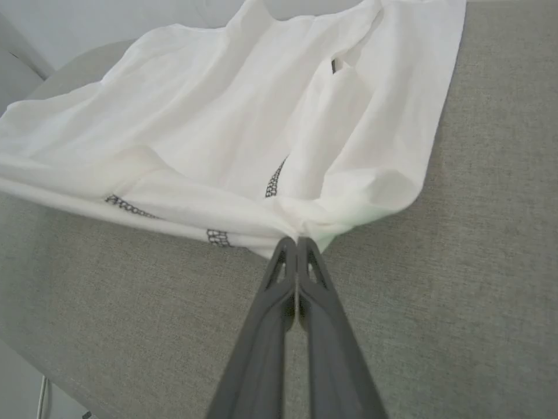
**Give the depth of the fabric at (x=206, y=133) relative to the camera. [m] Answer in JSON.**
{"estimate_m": 0.249}

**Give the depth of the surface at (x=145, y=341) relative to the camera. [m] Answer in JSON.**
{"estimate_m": 0.189}

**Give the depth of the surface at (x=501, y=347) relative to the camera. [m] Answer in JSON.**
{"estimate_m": 0.129}

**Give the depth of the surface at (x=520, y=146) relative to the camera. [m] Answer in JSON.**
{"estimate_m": 0.170}

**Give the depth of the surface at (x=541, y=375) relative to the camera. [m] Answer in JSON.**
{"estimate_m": 0.119}

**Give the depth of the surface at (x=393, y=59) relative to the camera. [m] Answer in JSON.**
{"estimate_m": 0.223}

